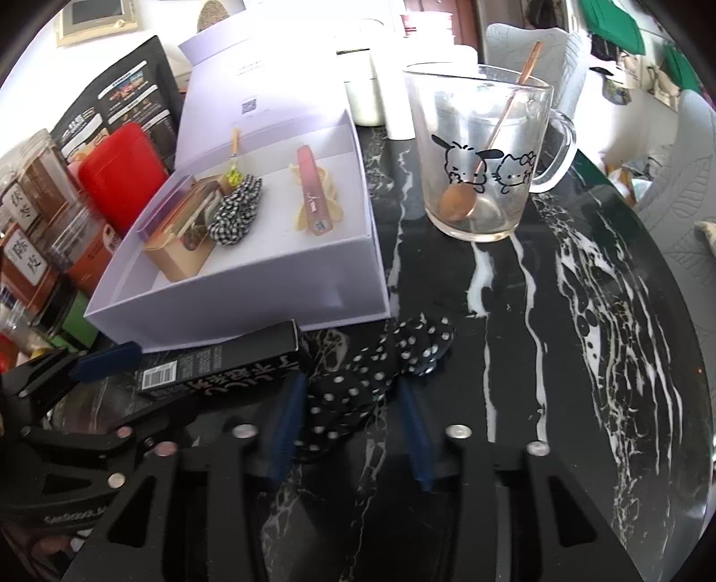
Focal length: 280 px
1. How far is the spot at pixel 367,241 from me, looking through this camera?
Its depth is about 0.108 meters.
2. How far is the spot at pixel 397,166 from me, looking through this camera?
Its depth is about 0.244 meters.
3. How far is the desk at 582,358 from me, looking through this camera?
Its depth is about 0.109 meters.
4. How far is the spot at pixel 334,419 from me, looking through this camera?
Its depth is about 0.114 meters.
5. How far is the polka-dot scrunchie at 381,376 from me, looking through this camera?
Its depth is about 0.120 meters.
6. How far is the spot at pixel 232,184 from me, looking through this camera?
Its depth is about 0.256 meters.
